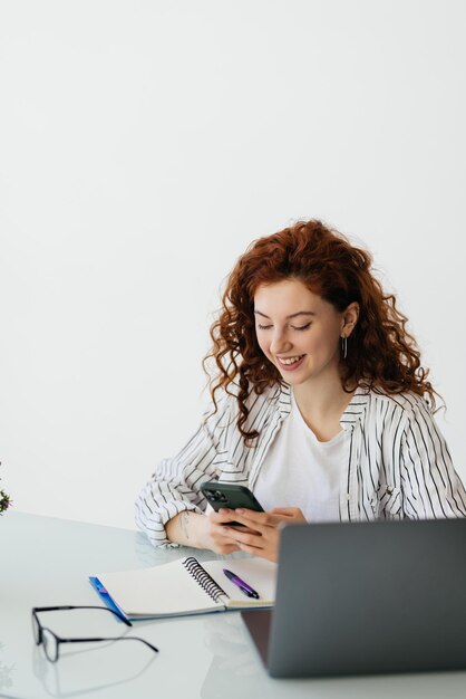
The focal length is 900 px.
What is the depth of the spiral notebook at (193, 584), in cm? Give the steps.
Edges: (97, 594), (276, 576)
True span across the view ≈ 33.0 cm
Apparent span = sqrt((276 - 97)^2 + (594 - 576)^2) = 180 px
Depth = focal length * true span / apparent span = 900 * 33.0 / 180 = 165.0 cm
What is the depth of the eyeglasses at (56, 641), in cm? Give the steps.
Edges: (45, 657), (157, 648)
True span across the view ≈ 17.5 cm
Apparent span = sqrt((157 - 45)^2 + (657 - 648)^2) = 112 px
Depth = focal length * true span / apparent span = 900 * 17.5 / 112 = 140.6 cm
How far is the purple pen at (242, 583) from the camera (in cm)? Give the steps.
Edges: (223, 569), (258, 599)
True span across the view ≈ 8.6 cm
Apparent span = sqrt((258 - 223)^2 + (599 - 569)^2) = 46 px
Depth = focal length * true span / apparent span = 900 * 8.6 / 46 = 168.3 cm
